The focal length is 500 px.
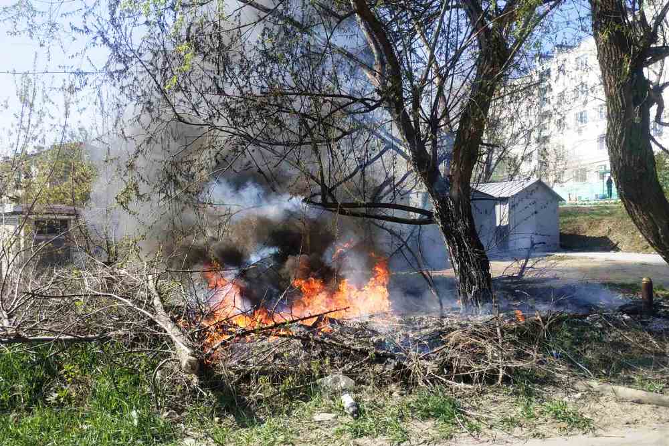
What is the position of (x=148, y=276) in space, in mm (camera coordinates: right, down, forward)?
(-2383, 685, 6352)

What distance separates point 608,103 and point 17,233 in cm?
798

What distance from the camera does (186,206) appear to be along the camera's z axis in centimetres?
954

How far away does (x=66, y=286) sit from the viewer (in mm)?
6535

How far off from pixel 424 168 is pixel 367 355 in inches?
124

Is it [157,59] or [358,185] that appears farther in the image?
[358,185]

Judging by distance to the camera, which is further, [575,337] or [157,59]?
[157,59]

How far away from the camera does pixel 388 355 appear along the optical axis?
18.1 feet

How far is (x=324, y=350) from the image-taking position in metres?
5.61

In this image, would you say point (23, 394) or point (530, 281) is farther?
point (530, 281)

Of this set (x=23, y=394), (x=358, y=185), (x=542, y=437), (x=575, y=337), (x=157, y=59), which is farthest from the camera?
(x=358, y=185)

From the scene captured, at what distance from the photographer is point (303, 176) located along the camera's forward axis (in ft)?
30.8

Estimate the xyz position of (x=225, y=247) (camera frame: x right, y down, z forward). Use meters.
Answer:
(-2.33, 0.53, 10.62)

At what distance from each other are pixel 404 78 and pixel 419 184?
2.46m

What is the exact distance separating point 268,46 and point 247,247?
4503 millimetres

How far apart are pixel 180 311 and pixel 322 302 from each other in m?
3.14

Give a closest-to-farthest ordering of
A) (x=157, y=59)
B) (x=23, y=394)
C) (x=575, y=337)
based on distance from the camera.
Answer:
1. (x=23, y=394)
2. (x=575, y=337)
3. (x=157, y=59)

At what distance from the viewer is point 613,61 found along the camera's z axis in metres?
6.30

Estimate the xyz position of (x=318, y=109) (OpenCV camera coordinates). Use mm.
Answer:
(-230, -1657, 7277)

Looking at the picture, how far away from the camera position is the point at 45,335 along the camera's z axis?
5656 millimetres

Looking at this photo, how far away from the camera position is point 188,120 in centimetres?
875

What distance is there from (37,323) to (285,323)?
2.80 m

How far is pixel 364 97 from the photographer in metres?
7.63
